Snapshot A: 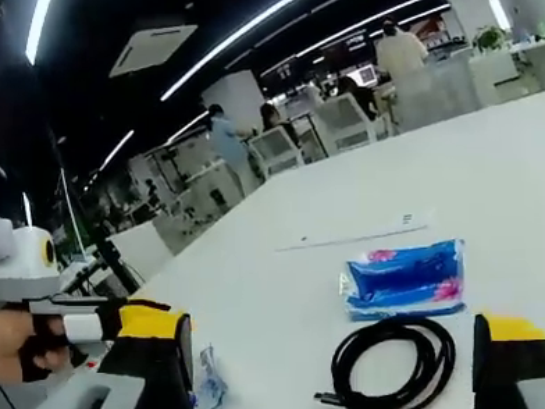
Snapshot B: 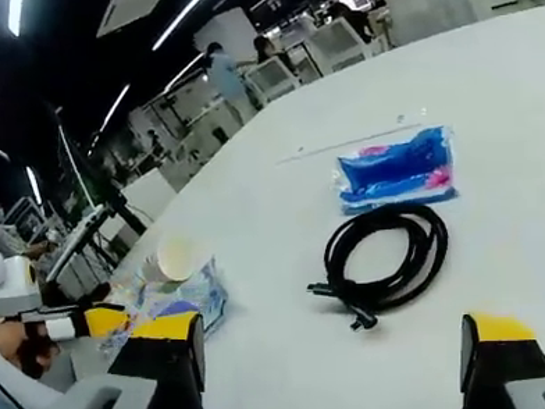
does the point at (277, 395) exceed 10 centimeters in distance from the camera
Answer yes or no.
yes
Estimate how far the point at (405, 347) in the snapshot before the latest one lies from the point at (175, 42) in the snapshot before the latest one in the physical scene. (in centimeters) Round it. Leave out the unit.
391
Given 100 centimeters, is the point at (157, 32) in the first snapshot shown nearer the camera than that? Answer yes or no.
no
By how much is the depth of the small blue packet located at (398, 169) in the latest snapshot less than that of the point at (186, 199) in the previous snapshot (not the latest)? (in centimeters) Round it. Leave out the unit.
478
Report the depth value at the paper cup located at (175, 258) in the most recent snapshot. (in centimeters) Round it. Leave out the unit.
42
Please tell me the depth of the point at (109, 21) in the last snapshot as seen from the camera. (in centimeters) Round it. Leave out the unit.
253
